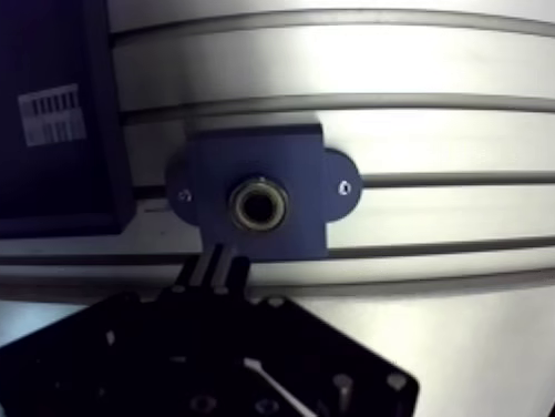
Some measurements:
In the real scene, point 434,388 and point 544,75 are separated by 25.4cm, point to point.
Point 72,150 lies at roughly 25.1cm from the camera.
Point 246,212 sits 23.5cm from the camera.
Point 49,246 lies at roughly 29.0cm from the camera.
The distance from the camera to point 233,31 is 22.5cm.
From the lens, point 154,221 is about 27.6cm away.
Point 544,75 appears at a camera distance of 21.9cm.
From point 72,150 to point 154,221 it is 7.3cm.
